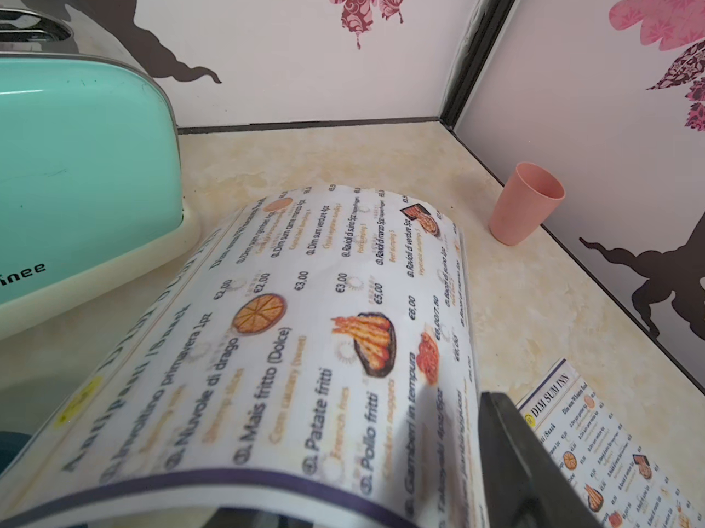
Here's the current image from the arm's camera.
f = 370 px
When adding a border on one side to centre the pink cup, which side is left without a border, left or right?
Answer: left
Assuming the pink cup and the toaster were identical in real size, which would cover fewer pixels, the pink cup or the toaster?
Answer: the pink cup
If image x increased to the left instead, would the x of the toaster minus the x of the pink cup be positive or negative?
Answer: positive
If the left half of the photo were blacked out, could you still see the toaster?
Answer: no
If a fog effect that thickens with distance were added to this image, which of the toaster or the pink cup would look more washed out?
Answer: the pink cup
